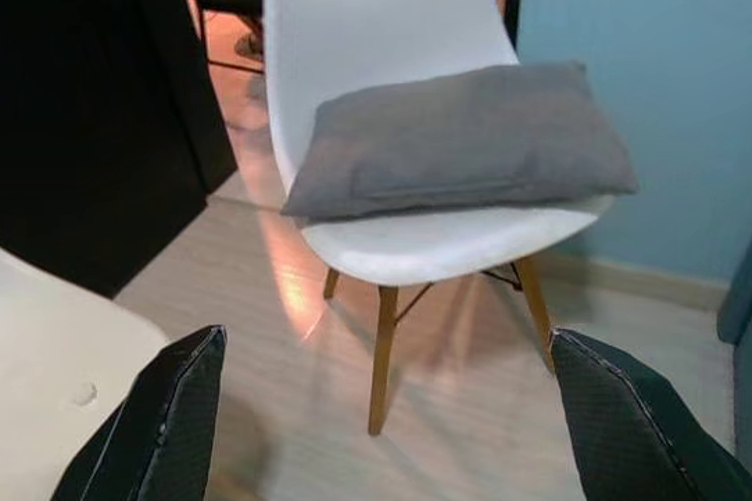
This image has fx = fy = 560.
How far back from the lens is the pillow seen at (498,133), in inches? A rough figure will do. 26 inches
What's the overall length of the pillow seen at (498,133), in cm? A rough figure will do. 37 centimetres
